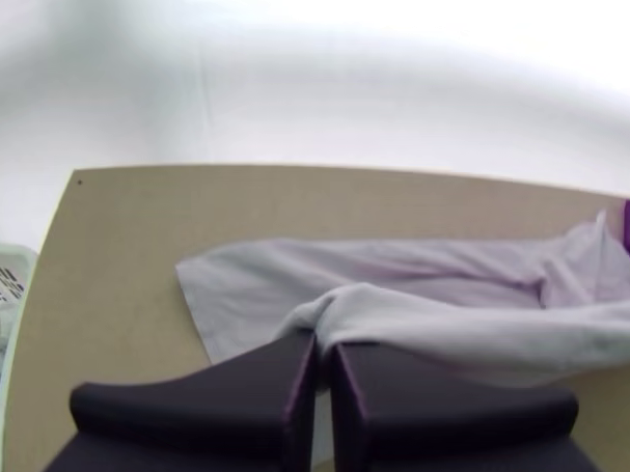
* **farther one between the surface at (391, 275) and the surface at (383, 183):** the surface at (383, 183)
* **est. distance the surface at (391, 275) to the surface at (30, 383):** 42.4 cm
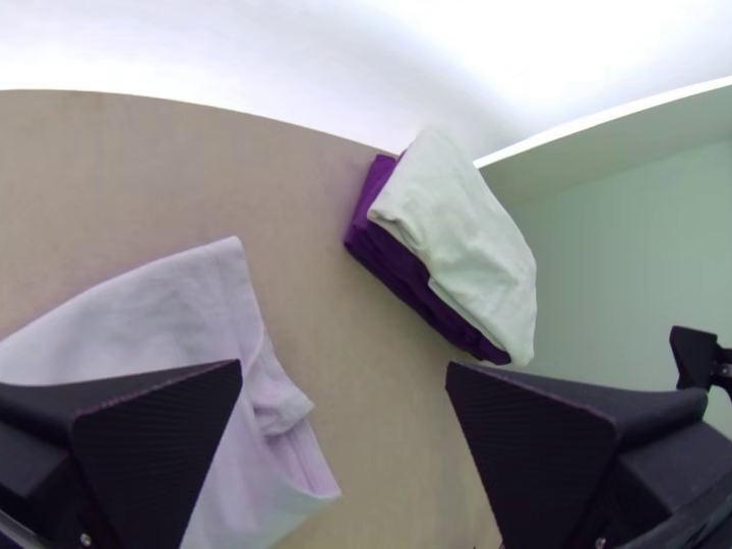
* **farther one between the surface at (280, 56) and the surface at (298, 88):** the surface at (298, 88)
* **est. distance the surface at (224, 71) to the surface at (353, 205):** 20.9 cm
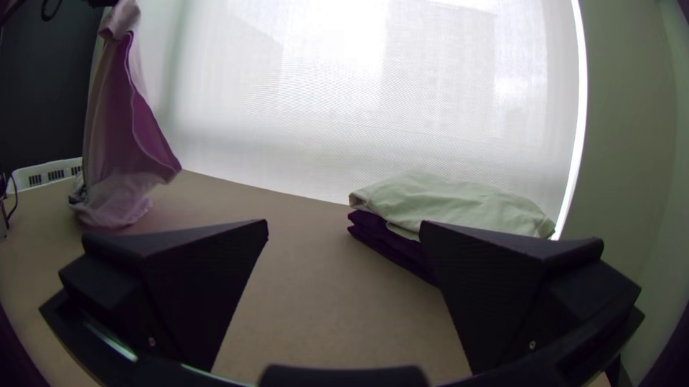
* **est. distance the surface at (372, 48) to the surface at (304, 13):** 21.9 cm
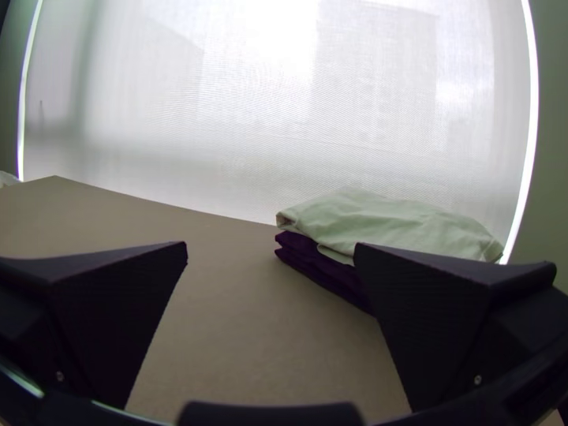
* **est. distance the surface at (192, 385) to the white cloth at (390, 226):** 28.3 cm
